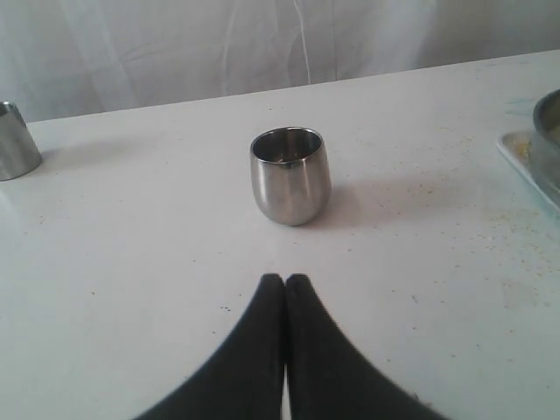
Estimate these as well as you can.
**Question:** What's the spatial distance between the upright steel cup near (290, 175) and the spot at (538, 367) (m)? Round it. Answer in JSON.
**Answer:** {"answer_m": 0.21}

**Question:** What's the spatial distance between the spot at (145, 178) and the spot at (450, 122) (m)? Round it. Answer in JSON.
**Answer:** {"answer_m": 0.38}

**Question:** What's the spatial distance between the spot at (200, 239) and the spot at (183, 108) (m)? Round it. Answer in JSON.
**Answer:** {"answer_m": 0.36}

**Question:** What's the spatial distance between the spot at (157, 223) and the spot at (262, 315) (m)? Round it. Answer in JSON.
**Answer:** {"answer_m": 0.36}

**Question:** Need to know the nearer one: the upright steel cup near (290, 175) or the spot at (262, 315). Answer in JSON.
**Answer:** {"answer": "spot at (262, 315)"}

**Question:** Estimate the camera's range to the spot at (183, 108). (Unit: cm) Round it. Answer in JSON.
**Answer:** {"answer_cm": 70}

